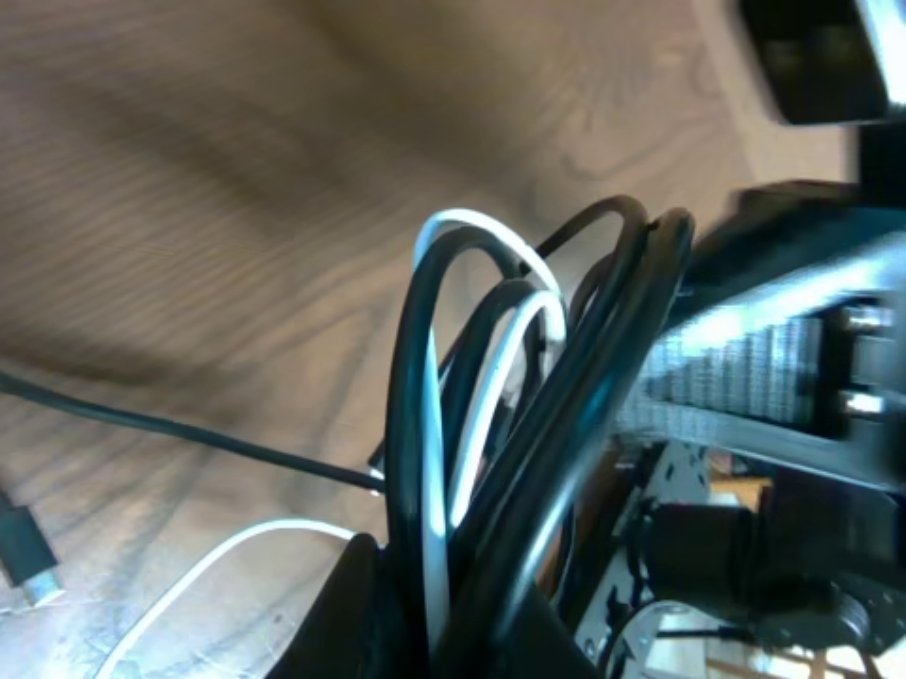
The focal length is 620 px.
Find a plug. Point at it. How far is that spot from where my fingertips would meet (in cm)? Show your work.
Where the fingertips would meet: pixel (414, 558), depth ≈ 9.5 cm
Plug: pixel (27, 559), depth ≈ 18.9 cm
Ahead = object depth - fingertip depth = 18.9 - 9.5 = 9.4 cm
Right of the fingertips ≈ -12.1 cm
Down from the fingertips ≈ 3.4 cm
Total distance = √(ahead² + right² + down²) = √(9.4² + (-12.1)² + 3.4²) = 15.7 cm
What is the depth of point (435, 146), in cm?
35.6
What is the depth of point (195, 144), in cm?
25.2
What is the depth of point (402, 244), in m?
0.33
